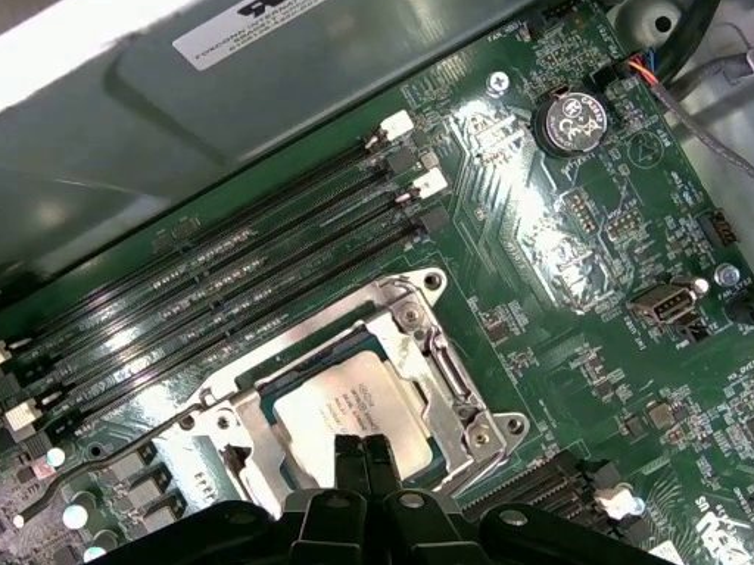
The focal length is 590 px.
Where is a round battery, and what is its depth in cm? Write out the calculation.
Location: (572, 122)
Opposite edges: (532, 124), (607, 124)
Apparent span = 607 − 532 = 75 px
Real span ≈ 2.3 cm
Depth = focal length × real span / apparent span = 590 × 2.3 / 75 = 18.1 cm
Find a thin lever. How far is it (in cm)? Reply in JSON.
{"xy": [94, 465], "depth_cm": 19.2}
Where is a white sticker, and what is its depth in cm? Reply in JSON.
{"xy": [268, 5], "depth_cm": 8.5}
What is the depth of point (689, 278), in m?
0.187
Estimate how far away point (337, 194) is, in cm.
19.1
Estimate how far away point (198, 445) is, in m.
0.192
